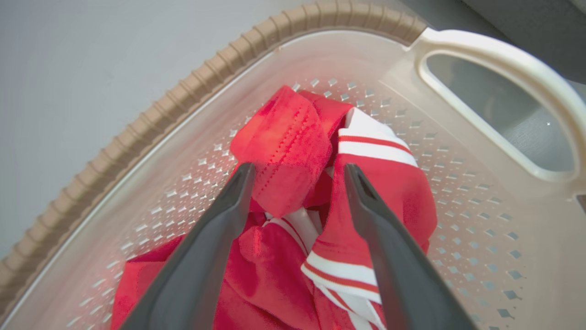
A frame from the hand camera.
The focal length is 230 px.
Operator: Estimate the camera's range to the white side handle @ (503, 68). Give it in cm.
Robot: 9 centimeters
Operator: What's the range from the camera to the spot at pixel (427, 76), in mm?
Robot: 117 millimeters
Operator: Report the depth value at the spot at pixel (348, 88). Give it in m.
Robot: 0.15 meters
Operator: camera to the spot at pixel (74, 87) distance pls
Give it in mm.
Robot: 222 millimeters
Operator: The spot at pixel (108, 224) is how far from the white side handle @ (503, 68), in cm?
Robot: 20 centimeters
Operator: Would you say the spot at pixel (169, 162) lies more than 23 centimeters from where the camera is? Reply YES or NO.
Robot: NO
